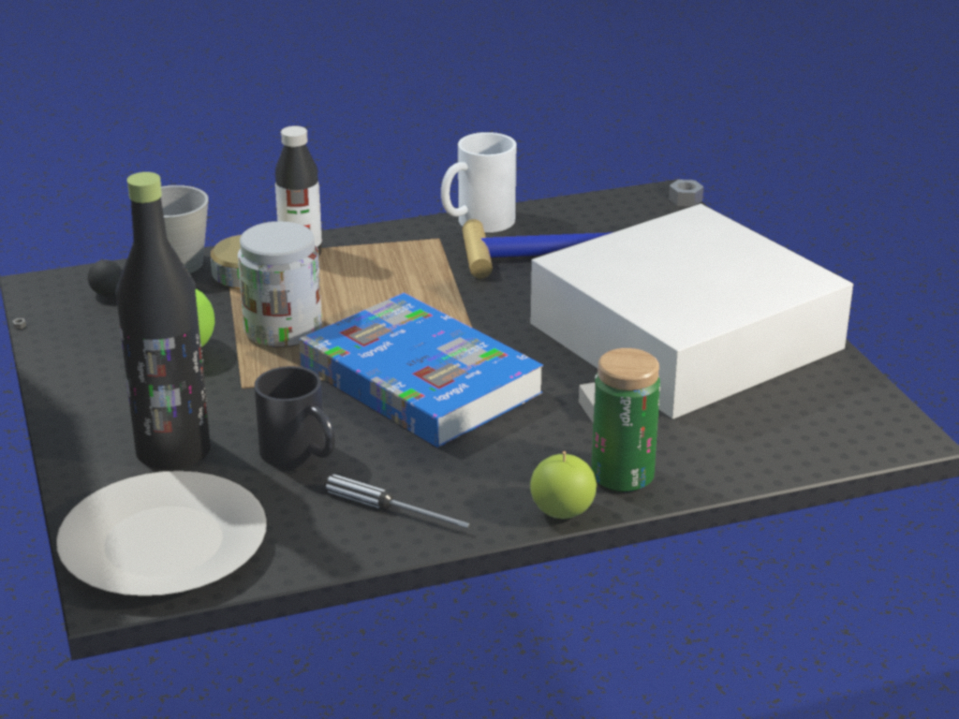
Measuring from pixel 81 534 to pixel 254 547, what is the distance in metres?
0.166

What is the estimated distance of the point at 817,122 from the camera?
4.272m

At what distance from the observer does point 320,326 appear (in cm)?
190.4

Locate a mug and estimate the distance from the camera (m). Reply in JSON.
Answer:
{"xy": [291, 418], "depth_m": 1.650}

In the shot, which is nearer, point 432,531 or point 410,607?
point 432,531

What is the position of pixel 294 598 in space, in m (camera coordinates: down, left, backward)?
(0.216, 0.167, -1.515)

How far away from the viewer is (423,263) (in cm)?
206.0

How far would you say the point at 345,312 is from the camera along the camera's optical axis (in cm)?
195.3

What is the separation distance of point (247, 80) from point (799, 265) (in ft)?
9.448

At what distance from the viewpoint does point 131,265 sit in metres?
1.584

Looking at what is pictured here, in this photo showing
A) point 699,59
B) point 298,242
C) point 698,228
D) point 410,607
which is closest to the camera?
point 298,242

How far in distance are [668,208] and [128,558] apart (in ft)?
3.114

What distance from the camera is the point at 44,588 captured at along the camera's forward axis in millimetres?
2639

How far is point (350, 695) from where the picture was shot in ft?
7.968

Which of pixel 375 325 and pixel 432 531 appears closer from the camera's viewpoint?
pixel 432 531

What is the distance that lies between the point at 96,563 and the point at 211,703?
0.935 metres

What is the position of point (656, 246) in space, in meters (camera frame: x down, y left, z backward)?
(-0.129, -0.202, -1.920)

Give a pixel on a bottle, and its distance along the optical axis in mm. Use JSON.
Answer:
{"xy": [160, 340], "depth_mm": 1602}

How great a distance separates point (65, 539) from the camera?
1.552 metres
